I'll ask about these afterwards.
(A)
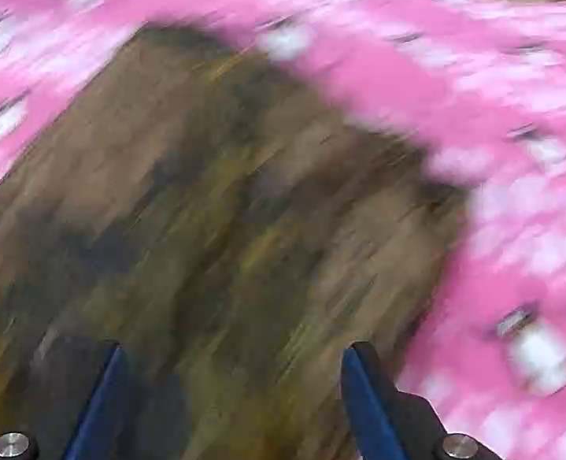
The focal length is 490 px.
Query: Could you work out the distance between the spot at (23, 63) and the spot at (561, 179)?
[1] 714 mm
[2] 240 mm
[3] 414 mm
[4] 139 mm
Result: [3] 414 mm
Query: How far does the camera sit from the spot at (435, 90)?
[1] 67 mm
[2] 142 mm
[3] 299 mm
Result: [3] 299 mm
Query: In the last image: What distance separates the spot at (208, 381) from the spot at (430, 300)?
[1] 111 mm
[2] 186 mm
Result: [1] 111 mm
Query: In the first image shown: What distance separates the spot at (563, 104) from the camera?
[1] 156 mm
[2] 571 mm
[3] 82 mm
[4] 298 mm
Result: [4] 298 mm
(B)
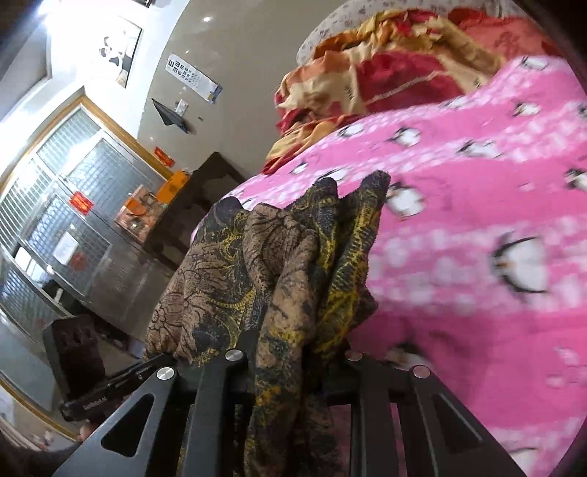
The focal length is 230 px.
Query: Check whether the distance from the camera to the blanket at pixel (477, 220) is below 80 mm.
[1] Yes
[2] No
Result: [2] No
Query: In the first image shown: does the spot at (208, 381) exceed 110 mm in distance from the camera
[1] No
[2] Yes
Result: [2] Yes
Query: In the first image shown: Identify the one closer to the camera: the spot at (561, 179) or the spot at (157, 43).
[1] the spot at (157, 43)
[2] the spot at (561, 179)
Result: [2] the spot at (561, 179)
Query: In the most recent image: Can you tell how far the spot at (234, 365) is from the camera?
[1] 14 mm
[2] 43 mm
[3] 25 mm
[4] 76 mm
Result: [4] 76 mm
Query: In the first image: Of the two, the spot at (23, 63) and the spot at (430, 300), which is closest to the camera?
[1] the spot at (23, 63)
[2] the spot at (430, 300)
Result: [2] the spot at (430, 300)
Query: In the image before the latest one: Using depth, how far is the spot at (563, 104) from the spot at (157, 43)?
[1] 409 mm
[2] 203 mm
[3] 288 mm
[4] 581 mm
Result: [3] 288 mm
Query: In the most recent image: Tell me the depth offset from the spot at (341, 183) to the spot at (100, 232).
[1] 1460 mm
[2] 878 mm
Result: [1] 1460 mm
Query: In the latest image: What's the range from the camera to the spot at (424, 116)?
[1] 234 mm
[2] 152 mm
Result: [1] 234 mm
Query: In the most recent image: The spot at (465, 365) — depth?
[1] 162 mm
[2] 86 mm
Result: [2] 86 mm
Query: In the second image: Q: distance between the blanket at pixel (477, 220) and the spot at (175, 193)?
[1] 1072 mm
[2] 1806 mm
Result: [2] 1806 mm
